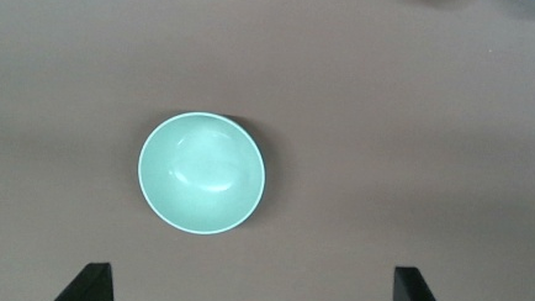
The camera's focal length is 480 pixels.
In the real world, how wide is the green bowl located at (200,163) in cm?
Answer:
13.7 cm
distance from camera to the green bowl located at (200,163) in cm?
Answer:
55.6 cm
